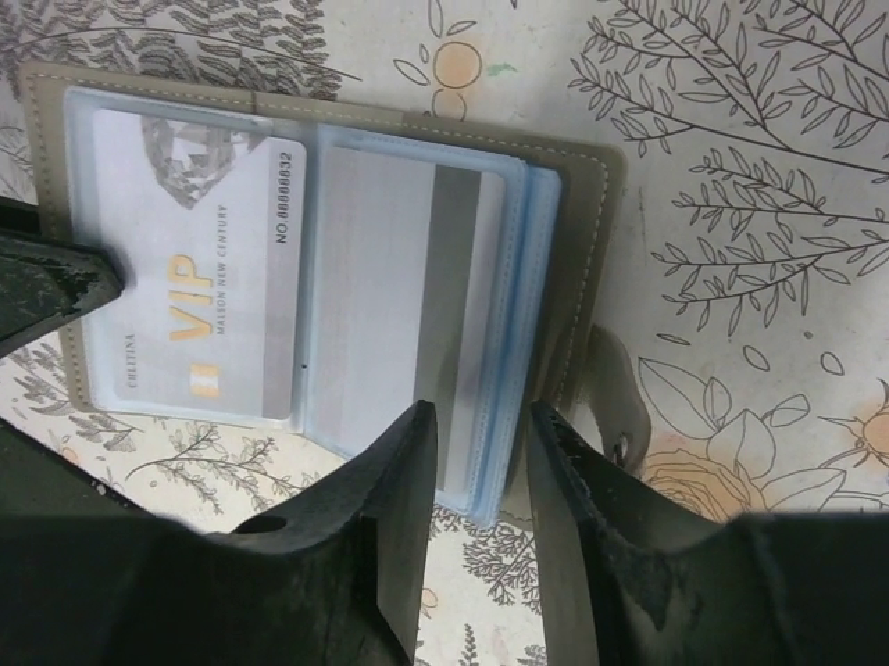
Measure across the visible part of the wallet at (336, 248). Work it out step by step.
Physical span: about 9.8 cm
Opposite edges: (308, 438), (357, 106)
Span in pixels = sqrt((357 - 308)^2 + (438 - 106)^2) = 336 px
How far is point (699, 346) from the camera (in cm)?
14.2
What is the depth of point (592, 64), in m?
0.135
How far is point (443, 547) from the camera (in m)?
0.190
